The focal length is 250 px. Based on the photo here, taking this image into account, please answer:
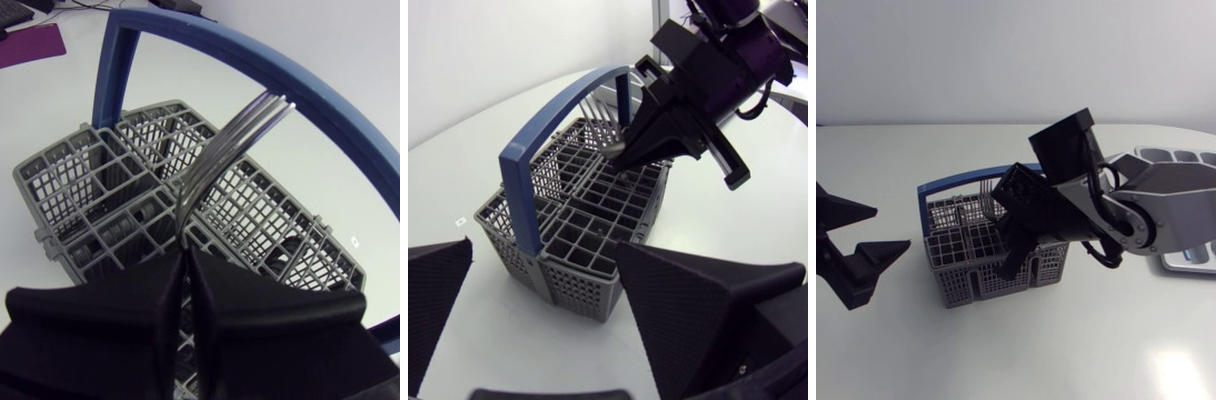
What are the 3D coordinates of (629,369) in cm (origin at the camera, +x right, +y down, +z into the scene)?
(3.4, 18.2, 22.9)

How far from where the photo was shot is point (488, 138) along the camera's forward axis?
0.544m

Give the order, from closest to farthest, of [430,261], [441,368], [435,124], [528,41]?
[430,261] < [441,368] < [435,124] < [528,41]

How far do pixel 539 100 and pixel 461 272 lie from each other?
69.5 centimetres

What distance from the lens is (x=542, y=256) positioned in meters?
0.197

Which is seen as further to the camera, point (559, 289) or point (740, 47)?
point (559, 289)

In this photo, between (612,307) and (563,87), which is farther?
(563,87)

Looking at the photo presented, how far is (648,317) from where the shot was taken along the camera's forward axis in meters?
0.081

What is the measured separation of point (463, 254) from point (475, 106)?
72.8 centimetres

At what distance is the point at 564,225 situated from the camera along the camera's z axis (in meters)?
0.226

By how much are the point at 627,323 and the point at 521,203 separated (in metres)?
0.195

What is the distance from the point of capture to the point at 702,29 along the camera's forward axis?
14.0 cm

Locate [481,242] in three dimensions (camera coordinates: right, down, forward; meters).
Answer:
(-0.185, 0.067, 0.336)

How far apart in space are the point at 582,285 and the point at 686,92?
0.590 ft

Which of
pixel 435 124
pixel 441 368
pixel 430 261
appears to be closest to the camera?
pixel 430 261

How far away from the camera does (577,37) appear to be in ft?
2.731

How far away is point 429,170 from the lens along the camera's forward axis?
1.497ft

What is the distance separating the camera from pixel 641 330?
0.086 metres

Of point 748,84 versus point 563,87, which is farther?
point 563,87

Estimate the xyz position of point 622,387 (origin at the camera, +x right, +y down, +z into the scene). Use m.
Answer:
(0.028, 0.197, 0.214)

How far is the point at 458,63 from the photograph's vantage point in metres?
0.536

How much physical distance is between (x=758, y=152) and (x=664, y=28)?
1.544ft

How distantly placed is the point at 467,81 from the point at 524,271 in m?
0.622
